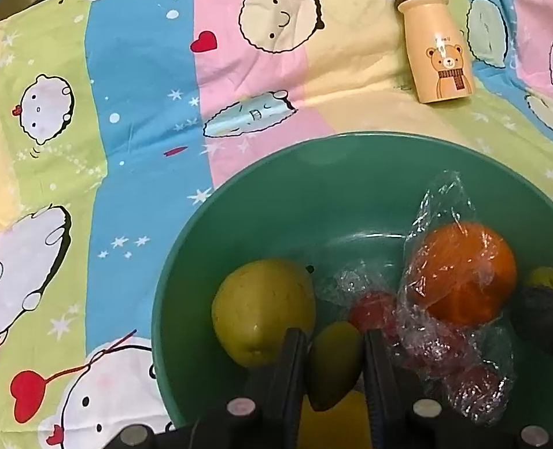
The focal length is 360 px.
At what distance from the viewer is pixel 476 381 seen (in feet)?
0.449

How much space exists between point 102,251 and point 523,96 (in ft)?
1.755

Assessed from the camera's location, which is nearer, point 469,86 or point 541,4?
point 469,86

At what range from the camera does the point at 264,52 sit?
0.339 m

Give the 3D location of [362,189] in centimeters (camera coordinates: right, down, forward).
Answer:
(5.3, -2.2, 21.6)

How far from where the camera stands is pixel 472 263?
0.153 meters

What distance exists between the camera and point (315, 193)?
0.214 meters

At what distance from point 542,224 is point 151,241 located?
0.884 ft

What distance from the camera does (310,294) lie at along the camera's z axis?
0.183m

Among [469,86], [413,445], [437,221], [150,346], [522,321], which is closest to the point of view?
[413,445]

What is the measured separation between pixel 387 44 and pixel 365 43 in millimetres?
29

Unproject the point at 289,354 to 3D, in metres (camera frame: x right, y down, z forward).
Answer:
(0.003, 0.039, 0.102)

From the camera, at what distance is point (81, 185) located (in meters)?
0.351

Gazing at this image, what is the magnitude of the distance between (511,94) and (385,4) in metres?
0.214

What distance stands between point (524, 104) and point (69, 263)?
0.548m

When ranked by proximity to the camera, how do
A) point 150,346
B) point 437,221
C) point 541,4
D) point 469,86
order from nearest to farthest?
point 437,221
point 150,346
point 469,86
point 541,4

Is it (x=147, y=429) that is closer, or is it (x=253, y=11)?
(x=147, y=429)

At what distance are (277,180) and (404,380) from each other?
0.139 meters

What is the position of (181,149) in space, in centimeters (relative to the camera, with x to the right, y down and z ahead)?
(-10.1, -7.9, 35.9)

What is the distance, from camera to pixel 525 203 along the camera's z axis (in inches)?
6.23

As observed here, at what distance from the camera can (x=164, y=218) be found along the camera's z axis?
0.286 m

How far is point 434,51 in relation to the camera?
0.316 metres

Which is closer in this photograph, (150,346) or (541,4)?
(150,346)
